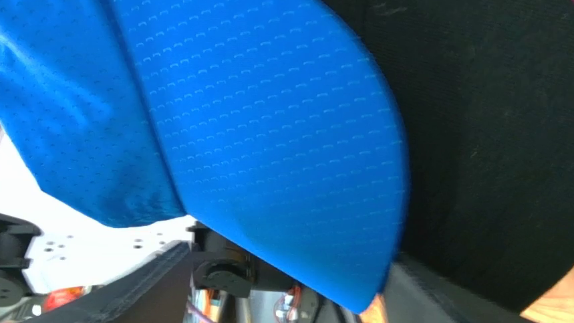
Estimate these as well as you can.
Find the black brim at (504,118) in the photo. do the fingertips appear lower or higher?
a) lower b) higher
a
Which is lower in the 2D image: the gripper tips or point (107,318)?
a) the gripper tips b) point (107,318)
b
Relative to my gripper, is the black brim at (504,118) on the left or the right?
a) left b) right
b
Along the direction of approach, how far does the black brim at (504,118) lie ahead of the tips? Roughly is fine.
6 mm
